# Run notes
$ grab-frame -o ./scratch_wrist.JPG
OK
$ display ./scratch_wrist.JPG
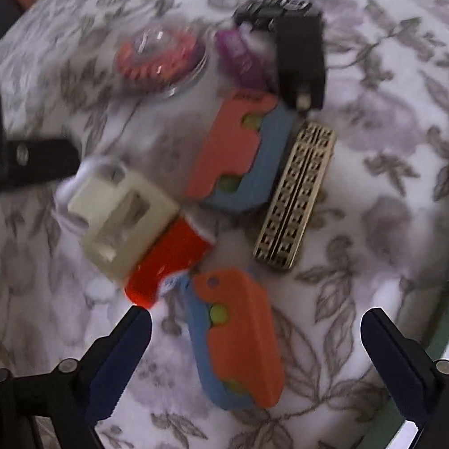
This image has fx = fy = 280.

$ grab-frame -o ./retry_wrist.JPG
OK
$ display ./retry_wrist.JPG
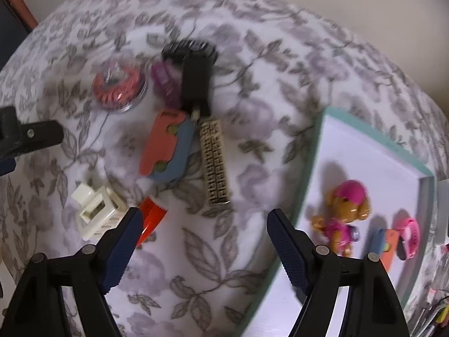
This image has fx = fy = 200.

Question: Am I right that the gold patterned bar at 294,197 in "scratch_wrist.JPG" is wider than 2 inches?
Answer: no

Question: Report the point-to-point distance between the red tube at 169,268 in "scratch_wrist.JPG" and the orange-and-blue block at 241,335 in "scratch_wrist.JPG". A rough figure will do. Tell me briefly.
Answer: Close to 2 inches.

